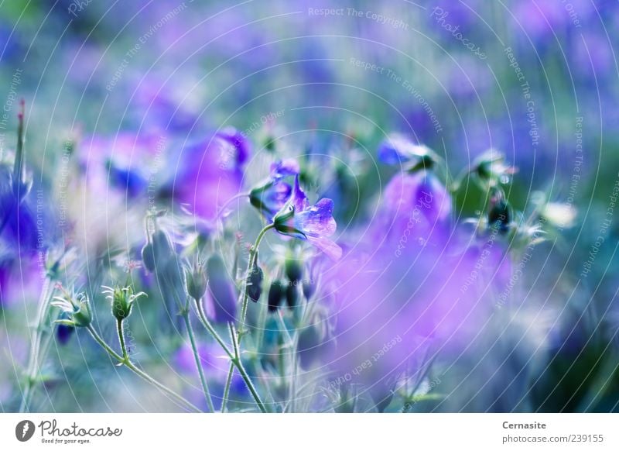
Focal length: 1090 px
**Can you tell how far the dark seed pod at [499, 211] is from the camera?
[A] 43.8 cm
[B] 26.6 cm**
B

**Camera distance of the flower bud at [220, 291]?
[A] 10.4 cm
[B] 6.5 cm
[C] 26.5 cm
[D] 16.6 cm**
C

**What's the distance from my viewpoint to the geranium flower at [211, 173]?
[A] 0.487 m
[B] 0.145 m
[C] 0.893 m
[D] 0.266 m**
D

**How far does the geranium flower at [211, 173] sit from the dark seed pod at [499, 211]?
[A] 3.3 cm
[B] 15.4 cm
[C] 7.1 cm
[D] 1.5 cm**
C

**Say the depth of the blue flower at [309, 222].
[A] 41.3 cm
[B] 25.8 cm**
B

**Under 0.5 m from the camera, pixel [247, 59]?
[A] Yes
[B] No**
A

